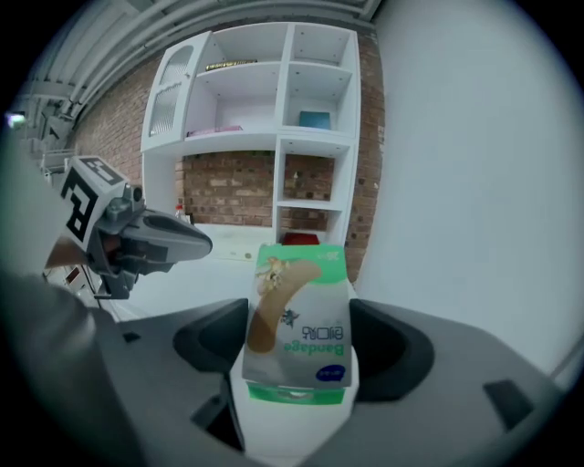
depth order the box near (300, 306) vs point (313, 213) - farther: Point (313, 213)
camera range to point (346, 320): 0.07 meters
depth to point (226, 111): 0.57 meters
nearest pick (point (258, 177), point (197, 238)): Point (197, 238)
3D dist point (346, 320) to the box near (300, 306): 0.03 meters
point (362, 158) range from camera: 0.72 meters
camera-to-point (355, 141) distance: 0.43 meters
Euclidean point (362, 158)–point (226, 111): 0.83 meters
